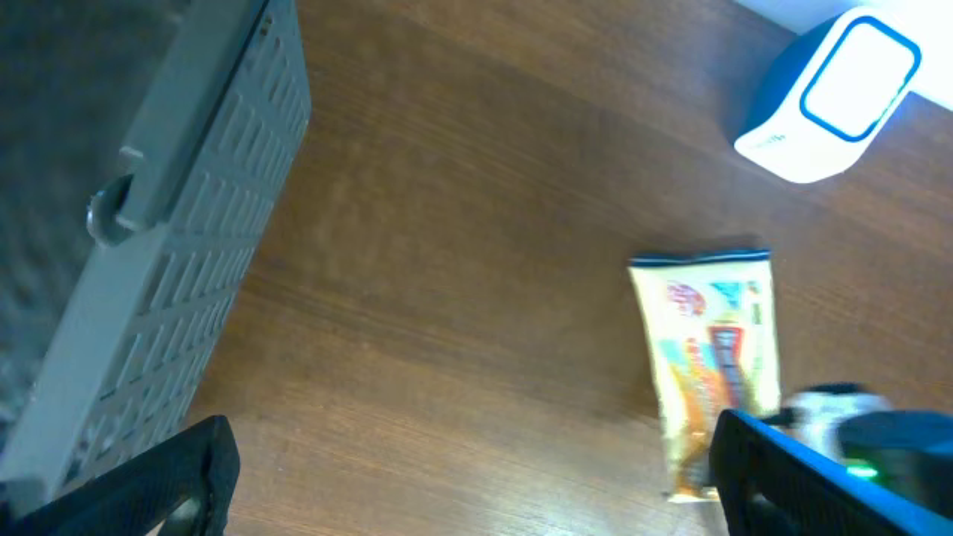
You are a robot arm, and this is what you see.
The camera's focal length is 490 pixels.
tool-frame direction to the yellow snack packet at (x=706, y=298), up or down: down
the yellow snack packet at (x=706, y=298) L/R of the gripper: right
